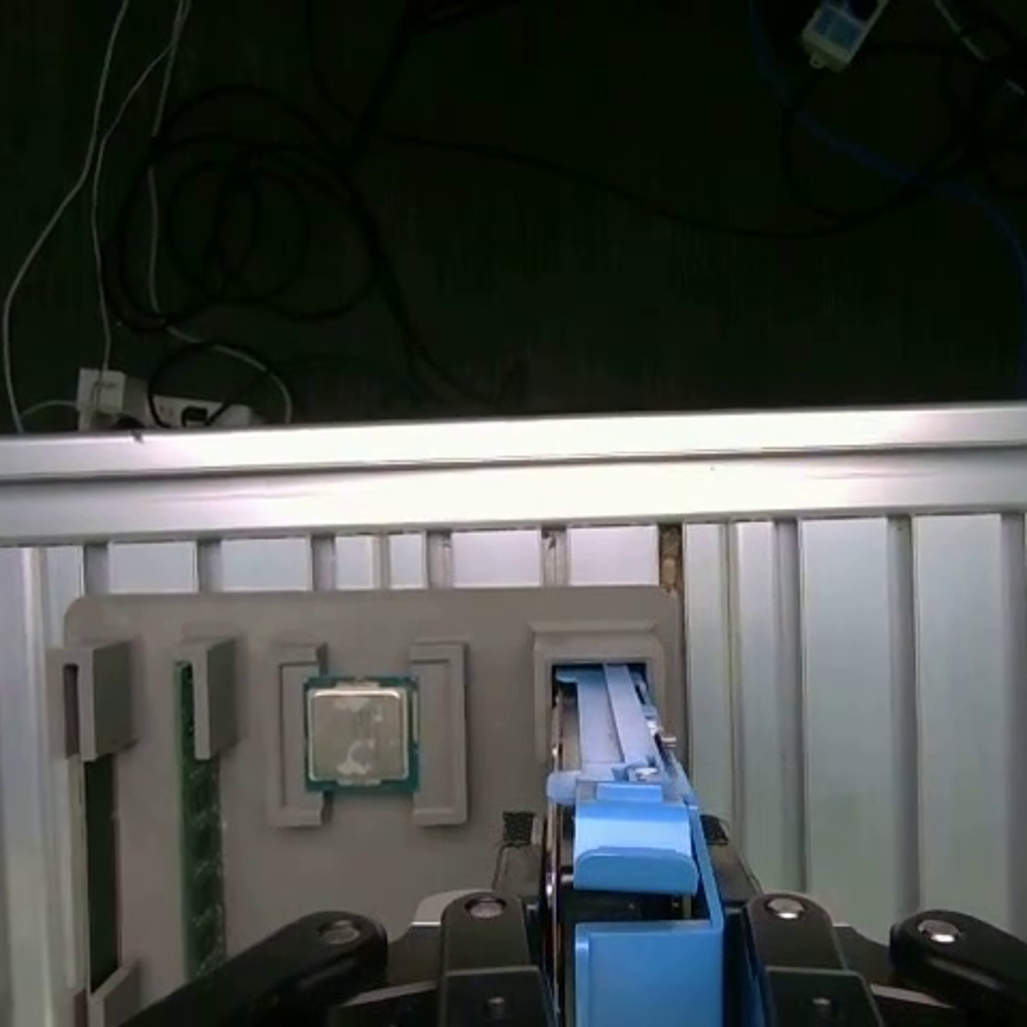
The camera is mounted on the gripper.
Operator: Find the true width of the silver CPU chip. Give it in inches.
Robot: 1.3 inches
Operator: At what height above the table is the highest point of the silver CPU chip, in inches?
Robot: 0.8 inches
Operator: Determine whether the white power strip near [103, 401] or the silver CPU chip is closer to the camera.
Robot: the silver CPU chip
